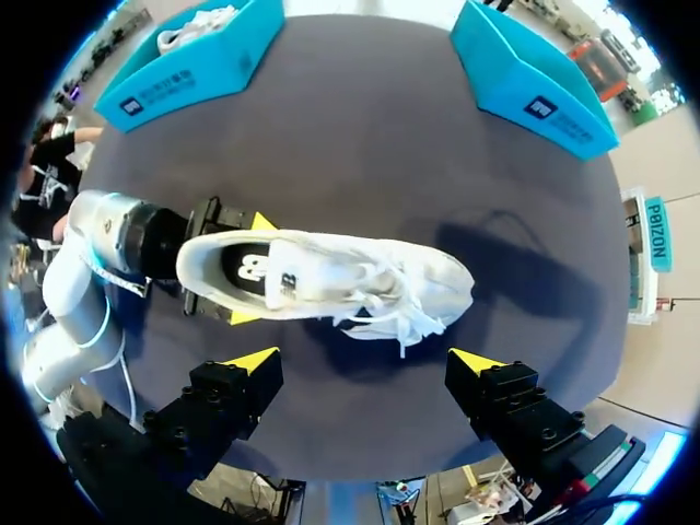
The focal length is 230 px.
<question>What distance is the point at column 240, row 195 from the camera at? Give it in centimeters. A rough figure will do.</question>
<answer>26</answer>
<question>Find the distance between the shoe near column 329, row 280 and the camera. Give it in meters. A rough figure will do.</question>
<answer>0.17</answer>
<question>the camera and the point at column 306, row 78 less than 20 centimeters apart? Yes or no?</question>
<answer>No</answer>
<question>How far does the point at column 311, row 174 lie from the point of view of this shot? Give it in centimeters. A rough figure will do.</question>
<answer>27</answer>
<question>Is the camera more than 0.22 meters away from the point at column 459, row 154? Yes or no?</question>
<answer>Yes</answer>
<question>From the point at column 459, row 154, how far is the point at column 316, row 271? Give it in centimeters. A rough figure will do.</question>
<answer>27</answer>
